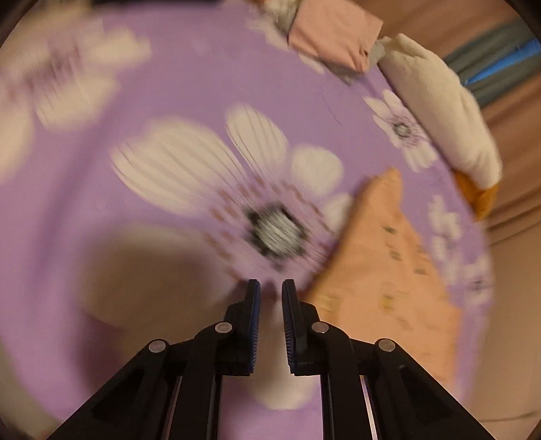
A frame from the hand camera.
distance camera to the bedsheet at pixel (x=186, y=75) (cm): 19.3
direct distance the bedsheet at pixel (x=186, y=75)–the point at (x=150, y=267) (cm): 20.5
the point at (x=167, y=60) camera depth (cm): 18.8
the point at (x=150, y=267) vs the point at (x=355, y=348) farther: point at (x=150, y=267)
depth at the point at (x=347, y=91) (cm): 39.7
depth of the point at (x=259, y=167) (cm): 19.2
